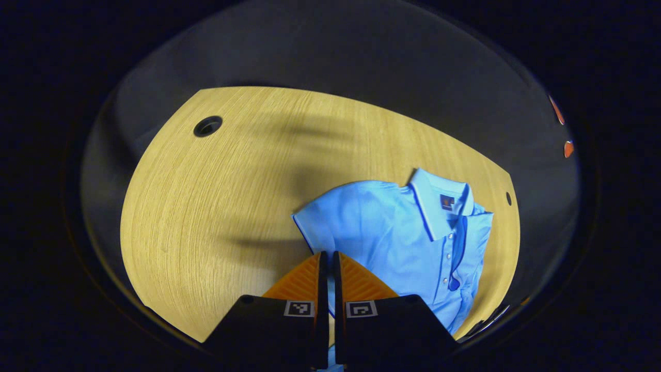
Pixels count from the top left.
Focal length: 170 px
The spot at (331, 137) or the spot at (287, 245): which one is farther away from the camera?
My answer is the spot at (331, 137).
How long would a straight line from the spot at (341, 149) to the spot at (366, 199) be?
My estimate is 0.086 metres.
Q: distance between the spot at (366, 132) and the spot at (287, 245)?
roughly 0.217 metres
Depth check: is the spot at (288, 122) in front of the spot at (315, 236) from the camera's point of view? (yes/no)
no
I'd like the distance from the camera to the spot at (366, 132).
Maybe 0.244 metres.
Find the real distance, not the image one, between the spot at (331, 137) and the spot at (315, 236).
Best guess: 0.155 metres.
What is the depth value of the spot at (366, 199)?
The camera is 0.193 metres from the spot at (366, 199).
